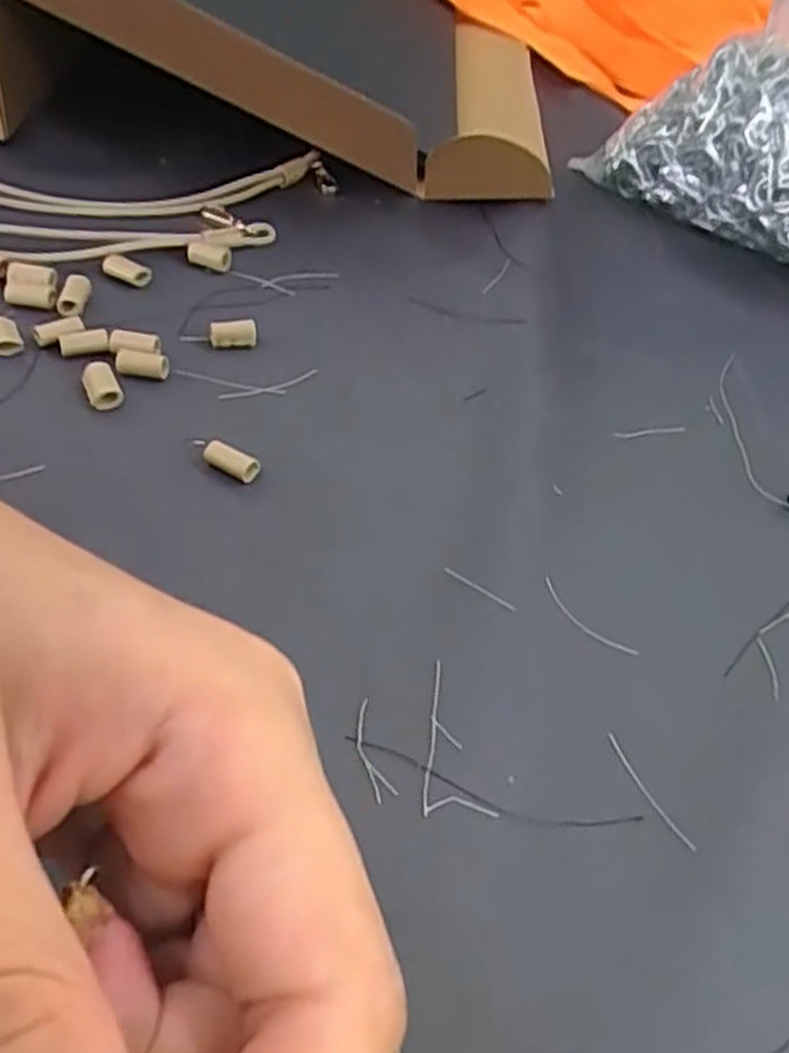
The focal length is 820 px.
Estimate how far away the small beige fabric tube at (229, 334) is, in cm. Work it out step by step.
Edge pixels: (208, 335), (257, 333)
Real span ≈ 2.3 cm
Span in pixels = √((257 − 208)² + (335 − 333)²) = 49 px
Distance from the camera = focal length × real span ÷ span in pixels = 820 × 2.3 ÷ 49 = 38.5 cm
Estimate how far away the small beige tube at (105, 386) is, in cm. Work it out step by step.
Edge pixels: (90, 362), (113, 410)
Real span ≈ 2.2 cm
Span in pixels = √((113 − 90)² + (410 − 362)²) = 53 px
Distance from the camera = focal length × real span ÷ span in pixels = 820 × 2.2 ÷ 53 = 34.0 cm
